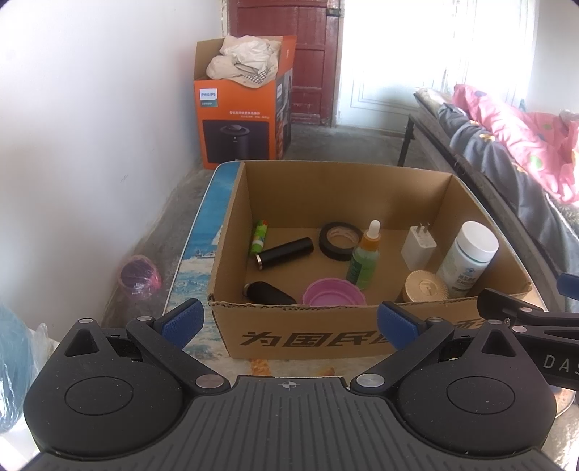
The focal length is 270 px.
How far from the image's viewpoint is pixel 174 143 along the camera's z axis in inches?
47.23

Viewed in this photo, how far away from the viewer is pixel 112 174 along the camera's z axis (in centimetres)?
78.6

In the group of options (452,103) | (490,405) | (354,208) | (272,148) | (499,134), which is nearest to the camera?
(490,405)

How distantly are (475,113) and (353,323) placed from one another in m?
1.00

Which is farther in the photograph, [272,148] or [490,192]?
[272,148]

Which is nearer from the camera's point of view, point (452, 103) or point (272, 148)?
point (452, 103)

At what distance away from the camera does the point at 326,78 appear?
67.46 inches

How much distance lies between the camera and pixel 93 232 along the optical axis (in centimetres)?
71.8

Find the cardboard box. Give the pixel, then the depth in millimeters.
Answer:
[289,334], 211 millimeters

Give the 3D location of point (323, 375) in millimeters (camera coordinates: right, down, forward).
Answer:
(33, 136, 247)

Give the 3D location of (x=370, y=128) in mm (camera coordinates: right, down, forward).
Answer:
(627, -875, 1948)

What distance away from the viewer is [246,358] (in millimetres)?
258

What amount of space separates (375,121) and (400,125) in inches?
8.17

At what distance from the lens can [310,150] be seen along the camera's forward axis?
1654mm

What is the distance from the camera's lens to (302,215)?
1.285 feet

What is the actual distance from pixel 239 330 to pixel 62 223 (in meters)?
0.72

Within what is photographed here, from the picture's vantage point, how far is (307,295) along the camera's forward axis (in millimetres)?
294
